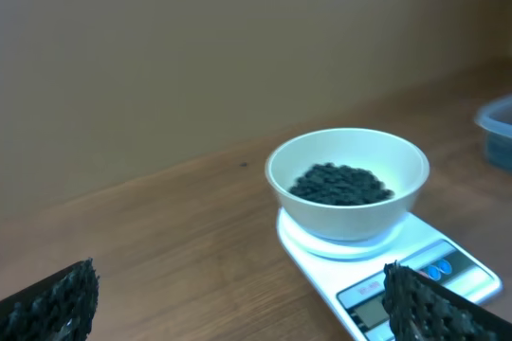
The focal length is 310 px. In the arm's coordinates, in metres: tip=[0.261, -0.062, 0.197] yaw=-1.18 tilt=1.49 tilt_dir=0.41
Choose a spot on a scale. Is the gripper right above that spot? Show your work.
Scale: at (339, 265)
Where the gripper would land: below the picture
Gap right in the picture ≈ 0.065 m
Gap up in the picture ≈ 0.161 m
Picture right, in the arm's axes = (cos(yaw), sin(yaw)) = (cos(-1.18), sin(-1.18)) = (0.381, -0.925)
Picture up, in the arm's axes = (-sin(yaw), cos(yaw)) = (0.925, 0.381)
Move = gap right × picture right + gap up × picture up = 0.065 × (0.381, -0.925) + 0.161 × (0.925, 0.381) = (0.174, 0.001) m
Goal = tip + move = (0.261, -0.062) + (0.174, 0.001) = (0.435, -0.061) m
Length of the move = √(0.174² + 0.001²) = 0.174 m
Lined up (within 0.02 m)? 0.174 ≥ 0.02, so no
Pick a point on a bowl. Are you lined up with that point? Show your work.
Bowl: at (370, 150)
Where the gripper would land: below the picture
Gap right in the picture ≈ 0.136 m
Gap up in the picture ≈ 0.285 m
Picture right, in the arm's axes = (cos(yaw), sin(yaw)) = (cos(-1.18), sin(-1.18)) = (0.381, -0.925)
Picture up, in the arm's axes = (-sin(yaw), cos(yaw)) = (0.925, 0.381)
Move = gap right × picture right + gap up × picture up = 0.136 × (0.381, -0.925) + 0.285 × (0.925, 0.381) = (0.315, -0.017) m
Goal = tip + move = (0.261, -0.062) + (0.315, -0.017) = (0.576, -0.079) m
Length of the move = √(0.315² + (-0.017)²) = 0.315 m
Lined up (within 0.02 m)? 0.315 ≥ 0.02, so no
